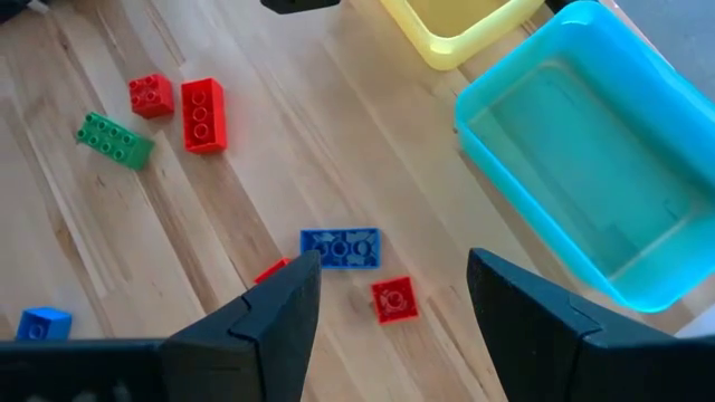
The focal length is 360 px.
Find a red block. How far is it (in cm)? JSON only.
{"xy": [202, 93], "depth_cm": 33.4}
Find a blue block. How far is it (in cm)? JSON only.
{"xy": [349, 246], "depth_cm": 30.3}
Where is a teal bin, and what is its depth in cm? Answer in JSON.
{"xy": [587, 123], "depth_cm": 30.2}
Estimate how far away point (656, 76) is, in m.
0.242
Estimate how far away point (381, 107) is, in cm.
33.1
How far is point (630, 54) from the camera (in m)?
0.248
